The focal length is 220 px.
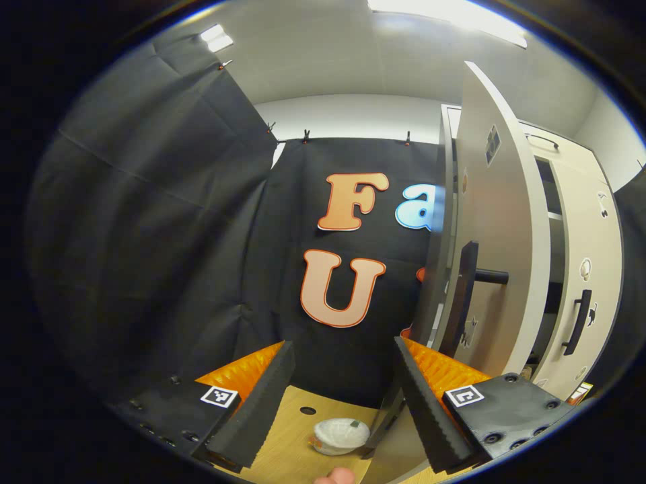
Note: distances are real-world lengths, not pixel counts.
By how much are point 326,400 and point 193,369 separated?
0.56m

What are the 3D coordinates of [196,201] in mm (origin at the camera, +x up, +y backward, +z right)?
(161, -649, -446)

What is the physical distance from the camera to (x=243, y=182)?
86.1 centimetres

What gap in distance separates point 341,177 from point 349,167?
2.91 inches

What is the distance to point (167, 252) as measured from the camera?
55.5cm

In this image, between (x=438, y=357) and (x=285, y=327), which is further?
(x=285, y=327)

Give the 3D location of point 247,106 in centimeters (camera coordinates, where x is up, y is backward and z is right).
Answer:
(72.1, -78.1, -37.2)

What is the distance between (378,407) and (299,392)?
1.154 feet

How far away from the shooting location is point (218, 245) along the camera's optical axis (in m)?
0.75

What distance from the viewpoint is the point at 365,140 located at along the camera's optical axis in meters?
1.02

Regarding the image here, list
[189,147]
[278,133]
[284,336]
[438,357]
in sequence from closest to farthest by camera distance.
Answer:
[438,357]
[189,147]
[284,336]
[278,133]

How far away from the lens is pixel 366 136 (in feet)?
3.54

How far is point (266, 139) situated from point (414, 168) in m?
0.76

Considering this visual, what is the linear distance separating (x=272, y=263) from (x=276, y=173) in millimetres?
509

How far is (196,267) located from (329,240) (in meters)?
0.52

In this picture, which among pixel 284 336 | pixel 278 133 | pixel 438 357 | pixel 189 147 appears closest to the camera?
pixel 438 357

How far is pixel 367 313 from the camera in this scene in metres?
0.72

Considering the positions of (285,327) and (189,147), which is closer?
(189,147)

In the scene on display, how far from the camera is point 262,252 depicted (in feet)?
2.84

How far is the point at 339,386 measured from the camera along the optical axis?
0.71 meters

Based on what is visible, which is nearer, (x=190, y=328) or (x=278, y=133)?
(x=190, y=328)

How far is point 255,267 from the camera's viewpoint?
0.85 m

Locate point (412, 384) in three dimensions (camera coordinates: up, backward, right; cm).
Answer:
(-8.5, -8.2, 4.5)
